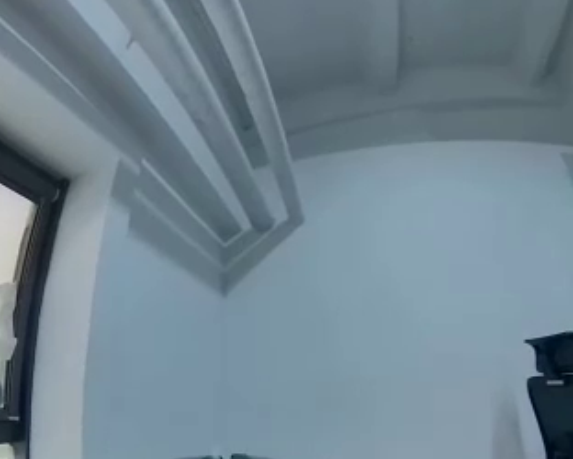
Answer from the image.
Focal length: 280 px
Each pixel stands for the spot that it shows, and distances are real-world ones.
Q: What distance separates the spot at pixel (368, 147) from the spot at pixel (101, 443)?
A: 2.23 metres
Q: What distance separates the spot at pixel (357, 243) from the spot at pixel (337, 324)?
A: 0.50 metres
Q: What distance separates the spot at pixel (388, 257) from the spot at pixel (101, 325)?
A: 1.49 metres
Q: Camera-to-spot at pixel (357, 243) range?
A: 1.69 metres
